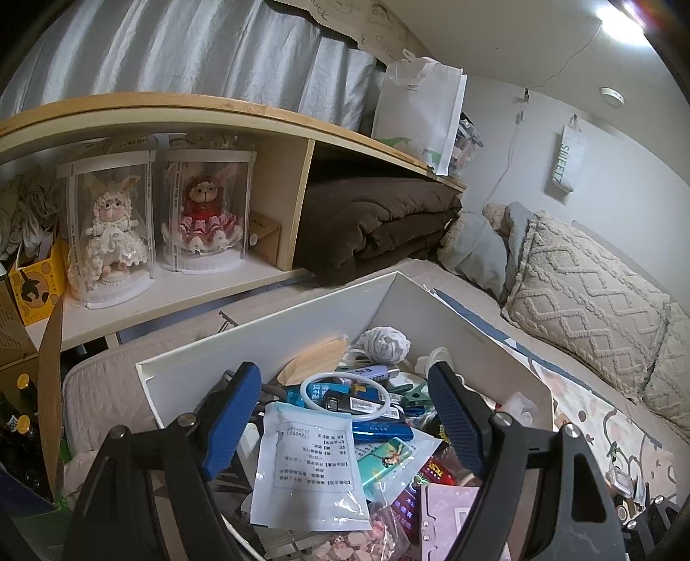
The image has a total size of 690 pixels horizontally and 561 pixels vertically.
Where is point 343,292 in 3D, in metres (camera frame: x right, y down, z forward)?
(0.002, -0.003, 0.250)

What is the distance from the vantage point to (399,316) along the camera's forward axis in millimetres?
343

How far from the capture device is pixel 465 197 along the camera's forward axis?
1152 mm

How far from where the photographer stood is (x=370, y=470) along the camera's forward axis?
0.151m

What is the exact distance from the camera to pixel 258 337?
185mm

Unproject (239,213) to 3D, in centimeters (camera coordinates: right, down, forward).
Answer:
(-19.1, -15.4, 45.3)

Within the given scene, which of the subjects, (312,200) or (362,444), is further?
(312,200)

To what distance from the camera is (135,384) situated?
22.2cm

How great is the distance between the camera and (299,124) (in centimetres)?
33.7

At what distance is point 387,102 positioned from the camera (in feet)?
2.311

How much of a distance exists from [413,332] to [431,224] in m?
0.509

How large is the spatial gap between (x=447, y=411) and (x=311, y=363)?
180 mm

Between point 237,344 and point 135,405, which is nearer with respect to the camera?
point 237,344

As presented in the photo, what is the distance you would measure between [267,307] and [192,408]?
283 mm

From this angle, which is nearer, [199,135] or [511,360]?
[511,360]

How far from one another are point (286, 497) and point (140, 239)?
39.8cm

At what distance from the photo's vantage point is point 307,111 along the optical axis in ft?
2.159

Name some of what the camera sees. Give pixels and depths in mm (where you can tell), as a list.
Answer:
- white printed pouch (308,466): 135 mm
- white ring (345,395)
- blue lighter (382,432): 187 mm
